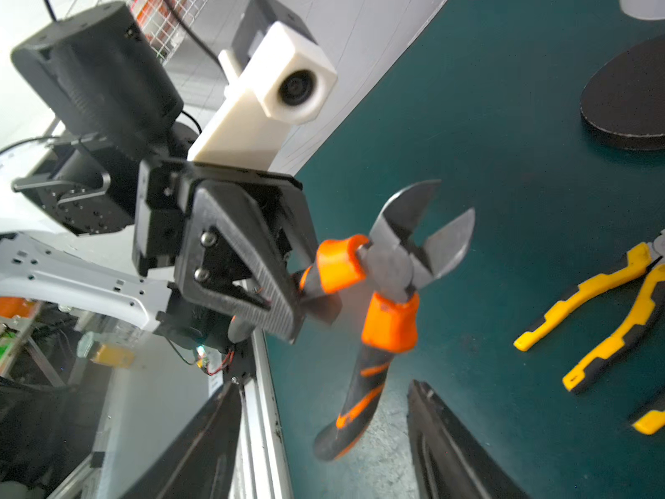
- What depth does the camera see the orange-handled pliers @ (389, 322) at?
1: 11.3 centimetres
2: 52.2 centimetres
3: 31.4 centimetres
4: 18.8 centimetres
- 1
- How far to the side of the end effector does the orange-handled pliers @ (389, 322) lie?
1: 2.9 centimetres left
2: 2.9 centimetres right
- 2
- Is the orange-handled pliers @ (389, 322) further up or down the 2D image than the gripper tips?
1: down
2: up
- 2
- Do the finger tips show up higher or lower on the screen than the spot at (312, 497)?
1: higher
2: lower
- 1
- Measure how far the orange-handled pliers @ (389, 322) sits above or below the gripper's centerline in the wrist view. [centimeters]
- 1.1 centimetres up
